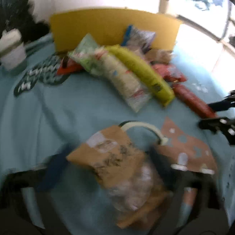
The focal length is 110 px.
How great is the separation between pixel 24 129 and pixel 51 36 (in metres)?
0.347

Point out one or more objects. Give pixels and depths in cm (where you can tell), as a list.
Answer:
- blue cloth (27, 117): 12.9 cm
- white lidded cup (11, 50)
- brown snack bag (116, 162)

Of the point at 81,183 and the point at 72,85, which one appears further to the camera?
the point at 72,85

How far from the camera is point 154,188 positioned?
0.089 m

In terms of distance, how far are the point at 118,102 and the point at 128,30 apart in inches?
6.86

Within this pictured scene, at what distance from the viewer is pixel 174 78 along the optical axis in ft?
0.607

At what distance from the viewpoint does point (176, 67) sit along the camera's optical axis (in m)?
0.232

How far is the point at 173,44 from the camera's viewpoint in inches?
9.39

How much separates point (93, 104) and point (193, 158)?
0.160m

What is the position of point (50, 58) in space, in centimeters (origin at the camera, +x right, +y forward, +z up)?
(-16.9, 21.5, 15.2)

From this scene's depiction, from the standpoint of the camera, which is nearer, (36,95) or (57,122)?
(57,122)

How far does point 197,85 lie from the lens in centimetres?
20.5

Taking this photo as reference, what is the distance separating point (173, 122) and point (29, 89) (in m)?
0.258

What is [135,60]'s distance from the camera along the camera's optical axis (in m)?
0.149

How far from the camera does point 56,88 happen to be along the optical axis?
16.2 cm

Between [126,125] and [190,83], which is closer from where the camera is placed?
[126,125]

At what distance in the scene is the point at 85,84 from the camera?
17.1 centimetres

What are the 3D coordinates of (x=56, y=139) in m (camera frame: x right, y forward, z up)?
(-0.073, 0.118, -0.027)
